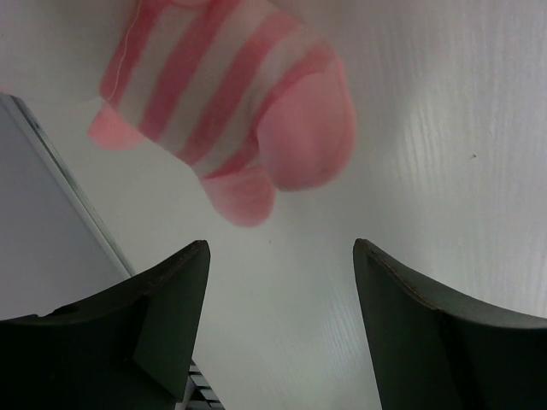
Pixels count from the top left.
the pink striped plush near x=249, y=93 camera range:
11.6 cm
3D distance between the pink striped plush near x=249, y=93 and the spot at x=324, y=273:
16.0 cm
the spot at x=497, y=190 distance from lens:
18.2 cm
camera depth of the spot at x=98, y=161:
23.7 cm
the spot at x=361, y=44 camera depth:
16.0 cm
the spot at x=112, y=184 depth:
24.5 cm
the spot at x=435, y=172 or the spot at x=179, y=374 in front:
the spot at x=179, y=374
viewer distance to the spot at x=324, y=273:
24.2 cm
